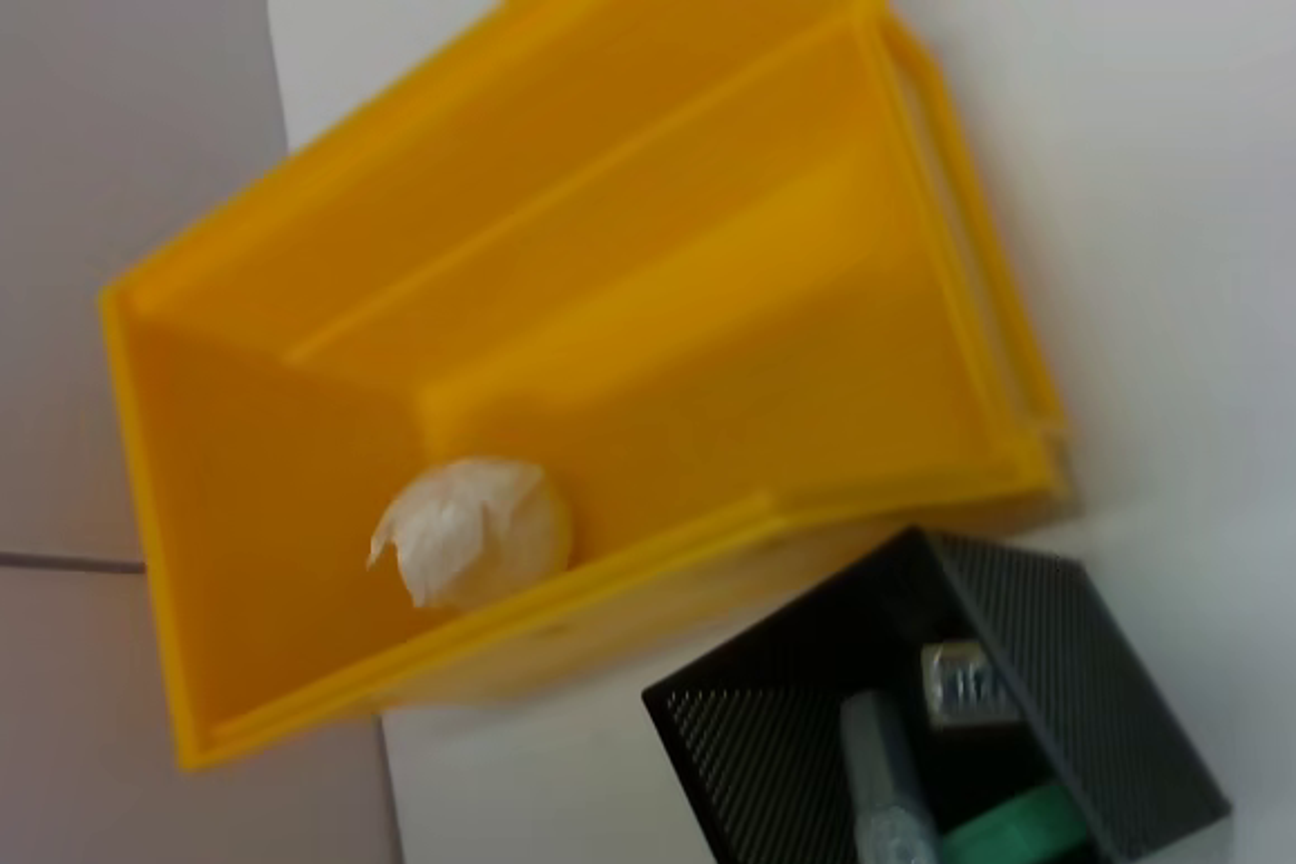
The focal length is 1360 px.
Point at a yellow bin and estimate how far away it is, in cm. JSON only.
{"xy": [664, 251], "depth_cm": 41.5}
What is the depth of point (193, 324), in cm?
39.3
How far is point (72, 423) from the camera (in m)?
0.41
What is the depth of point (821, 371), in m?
0.39
